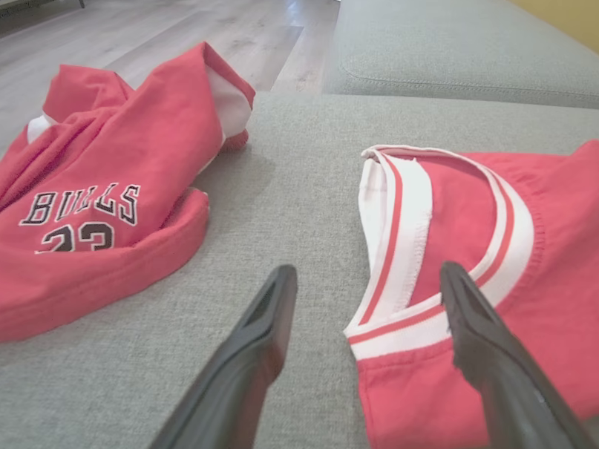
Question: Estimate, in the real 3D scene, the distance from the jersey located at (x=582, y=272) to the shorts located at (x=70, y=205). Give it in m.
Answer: 0.262 meters

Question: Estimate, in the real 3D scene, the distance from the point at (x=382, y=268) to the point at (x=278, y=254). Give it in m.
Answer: 0.070 meters

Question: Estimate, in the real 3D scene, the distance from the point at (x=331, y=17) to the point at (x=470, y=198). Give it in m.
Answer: 2.634 meters

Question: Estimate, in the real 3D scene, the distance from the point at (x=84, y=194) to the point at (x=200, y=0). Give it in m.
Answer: 3.151 meters

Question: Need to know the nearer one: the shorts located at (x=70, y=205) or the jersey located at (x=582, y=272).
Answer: the jersey

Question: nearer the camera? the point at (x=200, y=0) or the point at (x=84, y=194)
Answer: the point at (x=84, y=194)

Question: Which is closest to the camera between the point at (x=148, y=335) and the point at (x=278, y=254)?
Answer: the point at (x=148, y=335)

